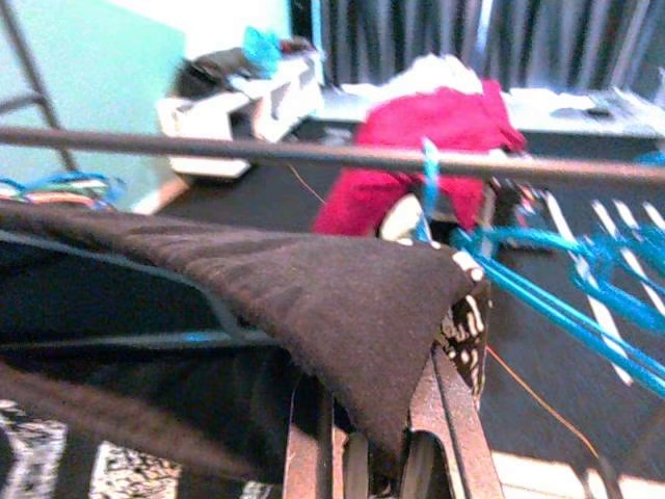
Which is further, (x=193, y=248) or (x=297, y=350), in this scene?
(x=193, y=248)

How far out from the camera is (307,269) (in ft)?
0.269

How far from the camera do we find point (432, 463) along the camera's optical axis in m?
0.069

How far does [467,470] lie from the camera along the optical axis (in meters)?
0.065

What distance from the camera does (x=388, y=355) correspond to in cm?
6.9

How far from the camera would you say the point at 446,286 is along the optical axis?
88mm

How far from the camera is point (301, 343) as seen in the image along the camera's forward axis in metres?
0.066

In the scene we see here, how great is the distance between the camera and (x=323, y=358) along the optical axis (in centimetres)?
6.4

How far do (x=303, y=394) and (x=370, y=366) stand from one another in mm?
16

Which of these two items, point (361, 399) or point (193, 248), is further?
point (193, 248)

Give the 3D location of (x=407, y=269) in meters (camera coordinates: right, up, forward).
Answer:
(0.016, -0.005, 0.084)

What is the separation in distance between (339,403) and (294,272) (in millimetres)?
25

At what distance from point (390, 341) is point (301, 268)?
0.022 m

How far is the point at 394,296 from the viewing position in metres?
0.076

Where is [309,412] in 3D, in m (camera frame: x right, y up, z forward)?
(-0.003, -0.028, 0.072)

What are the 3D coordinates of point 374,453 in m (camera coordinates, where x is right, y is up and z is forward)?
(0.007, -0.032, 0.067)

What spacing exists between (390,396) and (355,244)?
0.042 m

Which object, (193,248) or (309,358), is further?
(193,248)

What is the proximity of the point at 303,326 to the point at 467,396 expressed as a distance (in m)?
0.031

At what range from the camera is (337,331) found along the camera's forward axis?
0.068m

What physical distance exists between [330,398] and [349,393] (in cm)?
1.0
